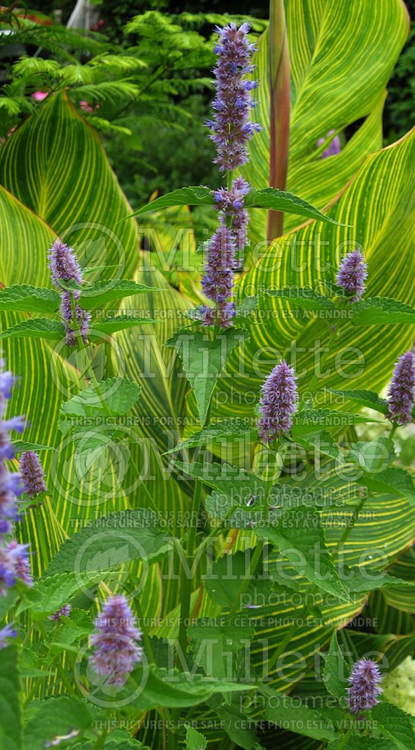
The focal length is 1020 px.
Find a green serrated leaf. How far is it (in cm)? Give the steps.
Position in the image: (113, 543)
Edge pixels: (45, 568), (164, 531)
Size in pixels = √((164 - 45)² + (568 - 531)²) = 125 px
True size ≈ 7.3 cm
Distance = focal length × true size / size in pixels = 1020 × 7.3 / 125 = 59.6 cm
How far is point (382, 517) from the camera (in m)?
0.87
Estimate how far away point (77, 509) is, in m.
0.82
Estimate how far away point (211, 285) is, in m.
0.64
